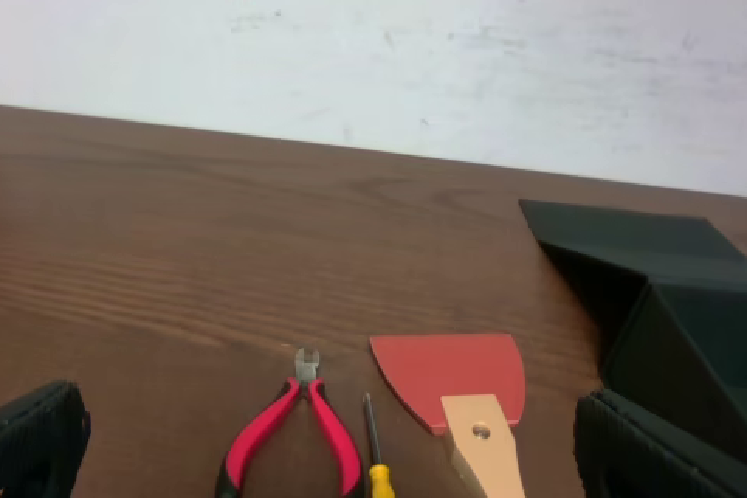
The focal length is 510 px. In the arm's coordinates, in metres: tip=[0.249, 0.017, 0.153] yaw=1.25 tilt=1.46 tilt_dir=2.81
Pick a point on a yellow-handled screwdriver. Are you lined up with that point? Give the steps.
Yellow-handled screwdriver: pixel (383, 481)
Spot straight below the gripper: below the image
Gap right in the image ≈ 0.037 m
Gap up in the image ≈ 0.082 m
Image right, in the arm's axes = (cos(yaw), sin(yaw)) = (cos(1.25), sin(1.25)) = (0.315, 0.949)
Image up, in the arm's axes = (-sin(yaw), cos(yaw)) = (-0.949, 0.315)
Move = gap right × image right + gap up × image up = 0.037 × (0.315, 0.949) + 0.082 × (-0.949, 0.315) = (-0.066, 0.061) m
Goal = tip + move = (0.249, 0.017) + (-0.066, 0.061) = (0.183, 0.078) m
Length of the move = √((-0.066)² + 0.061²) = 0.090 m
Lined up (within 0.02 m)? 0.090 ≥ 0.02, so no
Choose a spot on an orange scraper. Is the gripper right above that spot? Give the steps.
Orange scraper: pixel (451, 374)
Spot straight below the gripper: below the image
Gap right in the image ≈ 0.085 m
Gap up in the image ≈ 0.154 m
Image right, in the arm's axes = (cos(yaw), sin(yaw)) = (cos(1.25), sin(1.25)) = (0.315, 0.949)
Image up, in the arm's axes = (-sin(yaw), cos(yaw)) = (-0.949, 0.315)
Move = gap right × image right + gap up × image up = 0.085 × (0.315, 0.949) + 0.154 × (-0.949, 0.315) = (-0.119, 0.129) m
Goal = tip + move = (0.249, 0.017) + (-0.119, 0.129) = (0.130, 0.146) m
Length of the move = √((-0.119)² + 0.129²) = 0.176 m
Lined up (within 0.02 m)? 0.176 ≥ 0.02, so no
